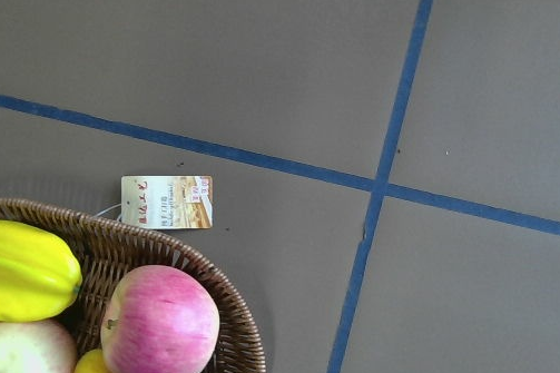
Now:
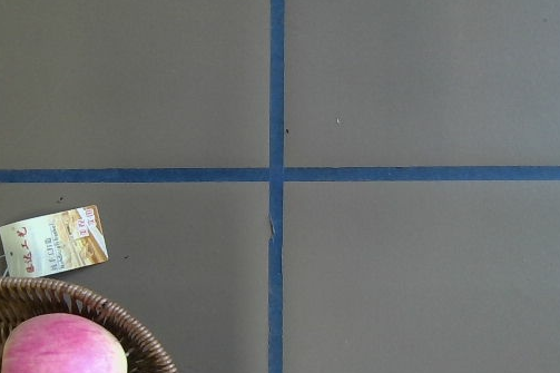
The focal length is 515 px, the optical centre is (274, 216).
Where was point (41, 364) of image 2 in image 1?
[159, 310]
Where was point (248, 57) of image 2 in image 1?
[379, 76]
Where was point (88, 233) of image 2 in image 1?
[199, 200]
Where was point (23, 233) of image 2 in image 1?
[144, 187]
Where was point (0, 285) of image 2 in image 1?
[123, 230]
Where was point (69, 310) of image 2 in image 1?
[172, 264]
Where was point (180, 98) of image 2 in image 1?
[309, 99]
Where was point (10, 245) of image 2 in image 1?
[129, 195]
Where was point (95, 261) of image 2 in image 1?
[199, 226]
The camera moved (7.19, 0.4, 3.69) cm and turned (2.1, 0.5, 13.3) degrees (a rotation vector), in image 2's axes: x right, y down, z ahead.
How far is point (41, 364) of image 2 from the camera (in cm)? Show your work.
Match in image 1: (159, 310)
Lens distortion: small
With the camera's turn undone = (159, 310) rotated by (-2.1, -0.5, -13.3) degrees = (181, 354)
Parallax in x = 181 - 41 = 140 px
Pixels from centre = 181 - 274 = -93 px
Depth = (focal length × move right - pixels from centre × move ahead) / parallax = (515 × 7.19 - (-93) × 3.69) / 140 = (3702.85 - (-343.17)) / 140 = 4046.02 / 140 = 28.9 cm
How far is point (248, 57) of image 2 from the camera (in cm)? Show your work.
Match in image 1: (379, 76)
Lens distortion: small
With the camera's turn undone = (379, 76) rotated by (-2.1, -0.5, -13.3) degrees = (341, 77)
Parallax in x = 341 - 248 = 93 px
Pixels from centre = 341 - 274 = 67 px
Depth = (focal length × move right - pixels from centre × move ahead) / parallax = (515 × 7.19 - 67 × 3.69) / 93 = (3702.85 - 247.23) / 93 = 3455.62 / 93 = 37.2 cm
